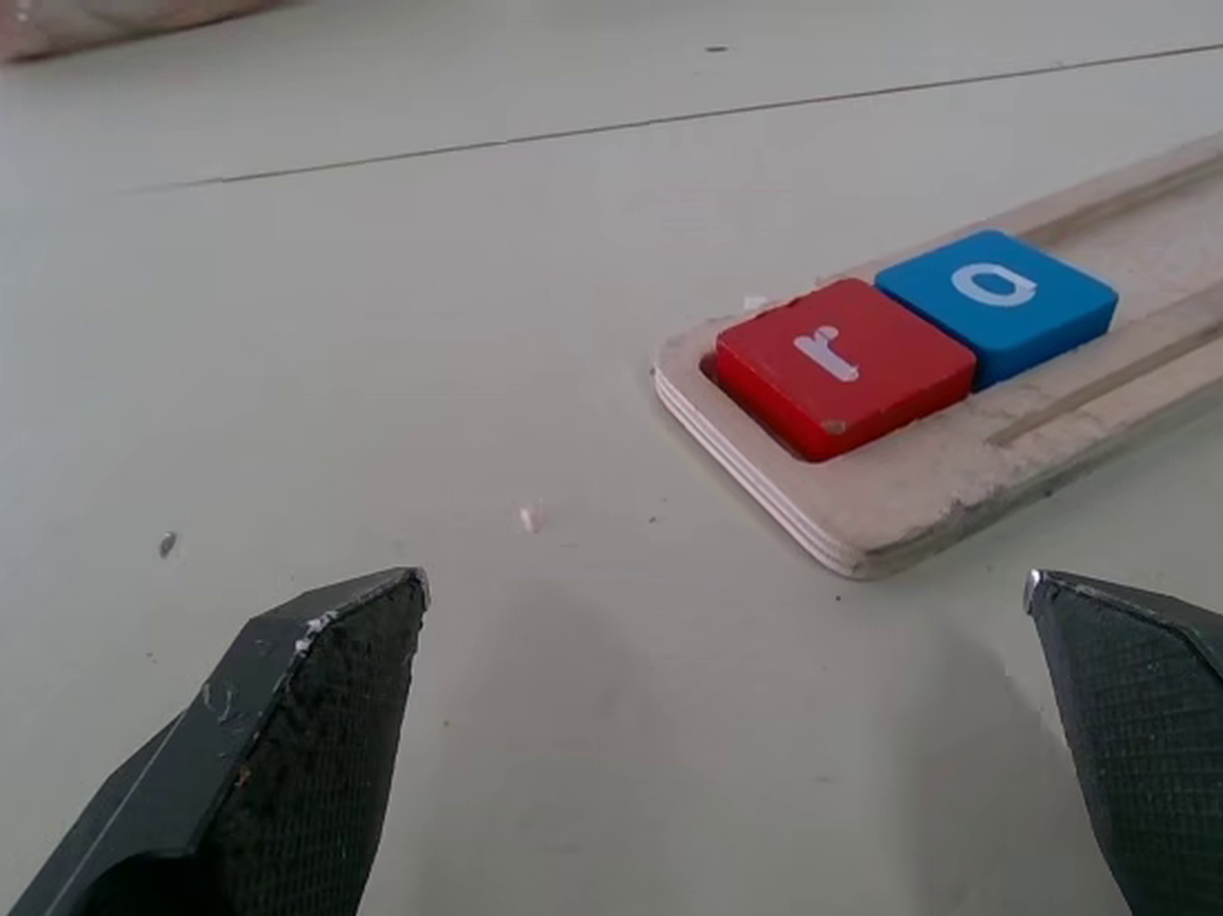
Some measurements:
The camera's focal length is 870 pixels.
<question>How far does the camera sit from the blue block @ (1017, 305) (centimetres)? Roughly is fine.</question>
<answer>About 15 centimetres.</answer>
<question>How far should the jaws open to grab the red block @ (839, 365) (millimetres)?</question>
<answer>My estimate is 33 millimetres.</answer>
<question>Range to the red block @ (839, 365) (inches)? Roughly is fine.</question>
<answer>Around 5 inches.</answer>
